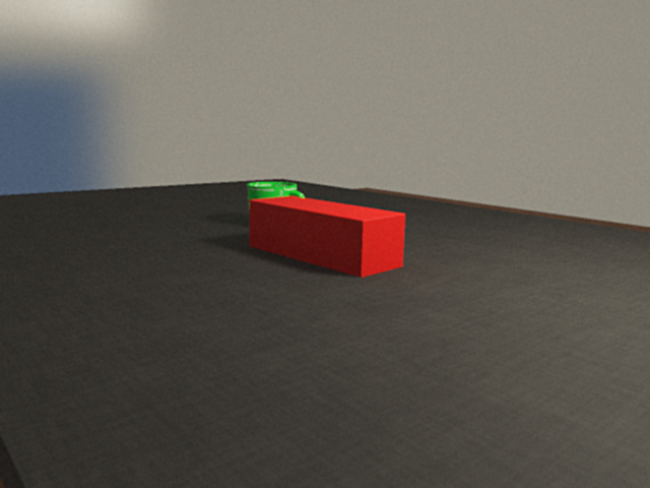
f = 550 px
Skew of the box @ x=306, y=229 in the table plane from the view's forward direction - 44 degrees
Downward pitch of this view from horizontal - 12 degrees
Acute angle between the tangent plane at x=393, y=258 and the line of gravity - 0 degrees
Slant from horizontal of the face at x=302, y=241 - 90 degrees
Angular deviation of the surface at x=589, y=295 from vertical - 90 degrees
